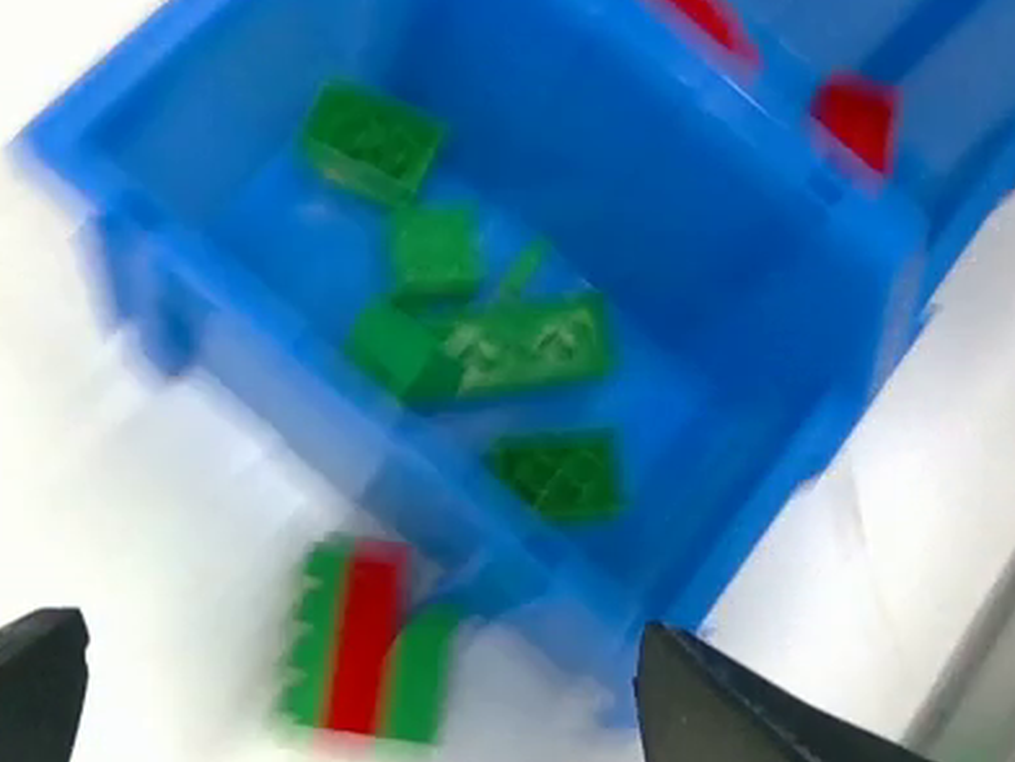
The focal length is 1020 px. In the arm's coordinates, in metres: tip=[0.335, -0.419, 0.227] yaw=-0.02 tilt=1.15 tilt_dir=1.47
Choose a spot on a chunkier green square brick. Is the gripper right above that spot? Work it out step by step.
Chunkier green square brick: pixel (371, 143)
Where the gripper would land: (274, 730)
Offset right in the picture ≈ 0.025 m
Offset up in the picture ≈ 0.211 m
Picture right, in the arm's axes = (cos(yaw), sin(yaw)) = (cos(-0.02), sin(-0.02)) = (1.000, -0.020)
Picture up, in the arm's axes = (-sin(yaw), cos(yaw)) = (0.020, 1.000)
Move = offset right × picture right + offset up × picture up = 0.025 × (1.000, -0.020) + 0.211 × (0.020, 1.000) = (0.029, 0.210) m
New position = tip + move = (0.335, -0.419) + (0.029, 0.210) = (0.364, -0.209) m
Distance to move = √(0.029² + 0.210²) = 0.212 m
Lined up (within 0.02 m)? 0.212 ≥ 0.02, so no
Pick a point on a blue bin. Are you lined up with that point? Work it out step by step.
Blue bin: pixel (754, 273)
Where the gripper would land: (274, 730)
Offset right in the picture ≈ 0.146 m
Offset up in the picture ≈ 0.146 m
Picture right, in the arm's axes = (cos(yaw), sin(yaw)) = (cos(-0.02), sin(-0.02)) = (1.000, -0.020)
Picture up, in the arm's axes = (-sin(yaw), cos(yaw)) = (0.020, 1.000)
Move = offset right × picture right + offset up × picture up = 0.146 × (1.000, -0.020) + 0.146 × (0.020, 1.000) = (0.149, 0.143) m
New position = tip + move = (0.335, -0.419) + (0.149, 0.143) = (0.484, -0.276) m
Distance to move = √(0.149² + 0.143²) = 0.207 m
Lined up (within 0.02 m)? 0.207 ≥ 0.02, so no
